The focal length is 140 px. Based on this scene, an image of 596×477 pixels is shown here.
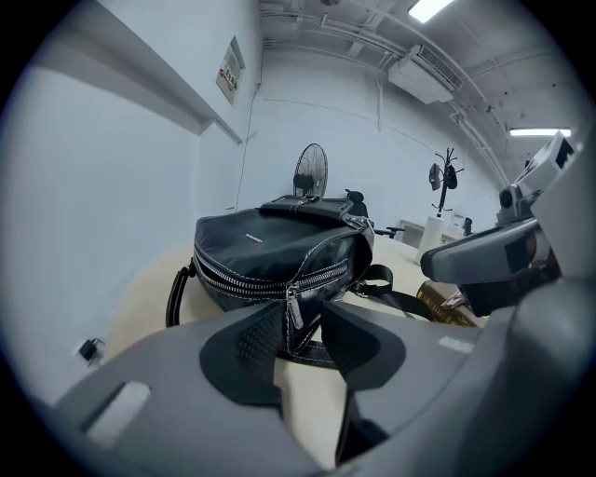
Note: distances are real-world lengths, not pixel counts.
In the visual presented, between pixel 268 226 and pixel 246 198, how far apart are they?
1.553m

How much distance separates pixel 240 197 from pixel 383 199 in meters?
1.897

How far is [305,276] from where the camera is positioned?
0.123m

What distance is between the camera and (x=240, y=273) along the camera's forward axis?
0.105m

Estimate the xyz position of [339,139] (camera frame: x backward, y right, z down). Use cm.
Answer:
(-153.6, 50.5, -123.0)

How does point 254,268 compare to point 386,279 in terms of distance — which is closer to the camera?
point 254,268

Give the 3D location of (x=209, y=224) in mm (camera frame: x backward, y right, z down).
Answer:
(-184, -132, -16)

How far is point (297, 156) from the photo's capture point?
5.062 feet

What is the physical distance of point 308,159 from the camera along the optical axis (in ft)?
4.403

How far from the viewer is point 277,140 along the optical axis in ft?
4.808

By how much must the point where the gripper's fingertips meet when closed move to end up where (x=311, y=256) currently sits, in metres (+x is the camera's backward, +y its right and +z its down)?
(-0.009, 0.002, -0.036)

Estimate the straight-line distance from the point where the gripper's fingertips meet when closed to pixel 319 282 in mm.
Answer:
24

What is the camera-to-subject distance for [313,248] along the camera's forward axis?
0.417ft

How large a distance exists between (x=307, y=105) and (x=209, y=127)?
1.263 metres

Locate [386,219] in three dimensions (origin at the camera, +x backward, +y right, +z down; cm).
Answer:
(-186.7, 127.0, -24.7)

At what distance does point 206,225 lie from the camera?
0.178 meters

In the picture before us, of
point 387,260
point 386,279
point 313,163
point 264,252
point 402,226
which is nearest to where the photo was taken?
point 264,252

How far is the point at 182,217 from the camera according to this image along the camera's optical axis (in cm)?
81.4

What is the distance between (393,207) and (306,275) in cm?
224.2

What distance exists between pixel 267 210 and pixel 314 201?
0.321 feet

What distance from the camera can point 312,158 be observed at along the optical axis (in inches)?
52.55

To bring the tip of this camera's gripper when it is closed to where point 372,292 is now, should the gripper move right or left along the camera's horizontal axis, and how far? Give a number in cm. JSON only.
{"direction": "right", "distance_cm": 12.9}

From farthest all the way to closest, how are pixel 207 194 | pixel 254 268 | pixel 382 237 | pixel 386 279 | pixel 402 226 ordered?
pixel 402 226, pixel 207 194, pixel 382 237, pixel 386 279, pixel 254 268

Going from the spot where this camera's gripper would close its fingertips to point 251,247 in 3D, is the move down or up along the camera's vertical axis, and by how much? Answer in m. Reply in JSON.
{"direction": "up", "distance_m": 0.041}

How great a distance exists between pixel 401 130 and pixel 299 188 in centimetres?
190.2

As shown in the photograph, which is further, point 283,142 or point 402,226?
point 402,226

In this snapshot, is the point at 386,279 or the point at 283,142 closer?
the point at 386,279
